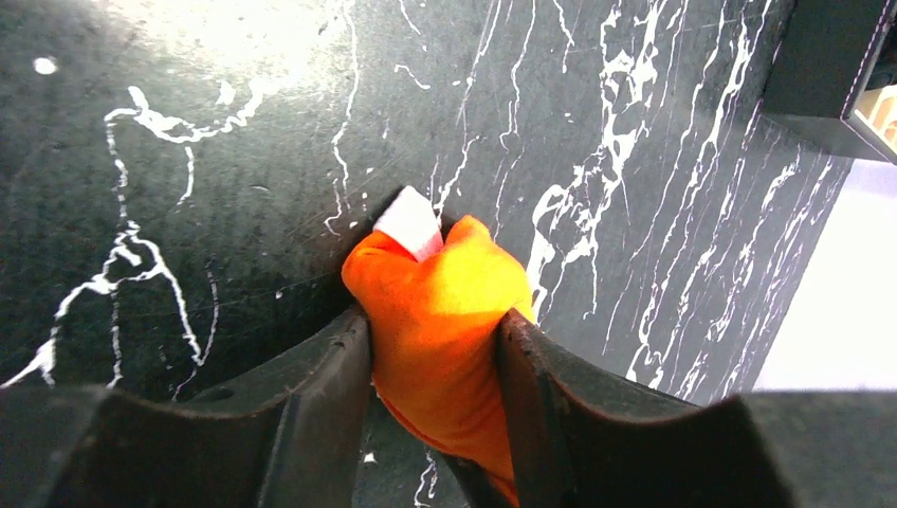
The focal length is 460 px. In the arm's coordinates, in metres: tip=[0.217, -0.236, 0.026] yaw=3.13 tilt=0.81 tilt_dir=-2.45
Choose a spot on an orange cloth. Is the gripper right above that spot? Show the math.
Orange cloth: at (437, 302)
Where the gripper would land: (432, 312)
Error right in the picture ≈ -0.011 m
Error up in the picture ≈ 0.014 m
Picture right, in the arm's axes = (cos(yaw), sin(yaw)) = (cos(3.13), sin(3.13)) = (-1.000, 0.012)
Picture up, in the arm's axes = (-sin(yaw), cos(yaw)) = (-0.012, -1.000)
Move = error right × picture right + error up × picture up = -0.011 × (-1.000, 0.012) + 0.014 × (-0.012, -1.000) = (0.011, -0.014) m
Target = tip + move = (0.217, -0.236) + (0.011, -0.014) = (0.228, -0.250) m
Distance to move = √(0.011² + (-0.014)²) = 0.018 m
Lined up (within 0.02 m)? 0.018 < 0.02, so yes
